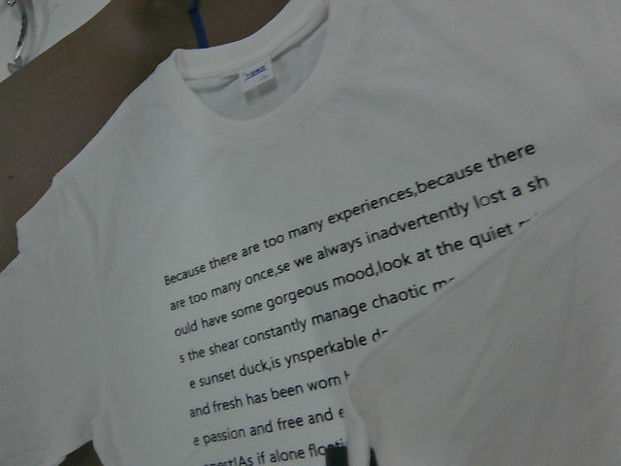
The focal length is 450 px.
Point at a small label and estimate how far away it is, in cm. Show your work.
Pixel: (259, 73)
Edges: (241, 82), (271, 67)
Size in pixels = √((271 − 241)² + (82 − 67)²) = 34 px
Real size ≈ 3.0 cm
Depth = focal length × real size / size in pixels = 450 × 3.0 / 34 = 39.7 cm
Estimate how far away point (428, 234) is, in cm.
30.8
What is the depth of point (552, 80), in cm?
28.4
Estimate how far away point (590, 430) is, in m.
0.24
